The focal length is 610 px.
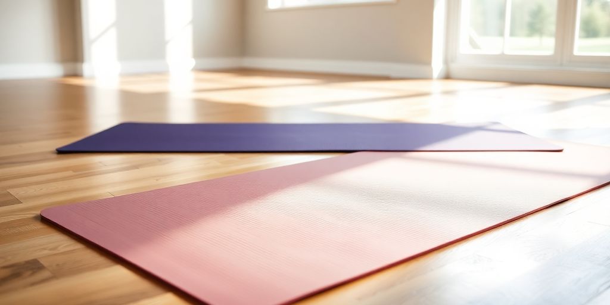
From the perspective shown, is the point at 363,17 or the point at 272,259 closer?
the point at 272,259

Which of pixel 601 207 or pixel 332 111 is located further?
pixel 332 111

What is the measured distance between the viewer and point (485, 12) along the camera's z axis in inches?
223

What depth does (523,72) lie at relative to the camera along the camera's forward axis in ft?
17.7

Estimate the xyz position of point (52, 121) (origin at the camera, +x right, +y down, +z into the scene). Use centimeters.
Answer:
(-131, -16, 317)

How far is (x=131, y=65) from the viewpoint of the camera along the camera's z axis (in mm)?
6867

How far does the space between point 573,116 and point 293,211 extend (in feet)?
7.72

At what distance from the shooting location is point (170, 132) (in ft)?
9.07

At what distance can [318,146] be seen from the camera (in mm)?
2393

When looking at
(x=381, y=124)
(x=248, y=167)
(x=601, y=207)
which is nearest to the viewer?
(x=601, y=207)

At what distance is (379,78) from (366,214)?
4707mm

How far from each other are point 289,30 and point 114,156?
528 centimetres

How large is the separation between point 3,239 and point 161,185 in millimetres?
542

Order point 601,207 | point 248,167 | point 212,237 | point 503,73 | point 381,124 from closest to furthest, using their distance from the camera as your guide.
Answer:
point 212,237 < point 601,207 < point 248,167 < point 381,124 < point 503,73

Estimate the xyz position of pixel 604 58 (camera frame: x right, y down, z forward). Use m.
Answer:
(2.42, -0.76, 4.96)

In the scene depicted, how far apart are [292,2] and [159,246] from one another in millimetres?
6573

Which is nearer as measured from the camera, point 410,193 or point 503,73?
point 410,193

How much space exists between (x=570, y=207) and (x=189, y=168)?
1175 mm

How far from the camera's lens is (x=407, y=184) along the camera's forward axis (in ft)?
5.92

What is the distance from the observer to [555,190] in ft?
5.72

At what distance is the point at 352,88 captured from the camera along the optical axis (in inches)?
197

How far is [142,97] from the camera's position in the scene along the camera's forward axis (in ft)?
14.2

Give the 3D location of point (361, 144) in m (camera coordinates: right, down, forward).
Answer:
(0.23, -0.03, 2.44)
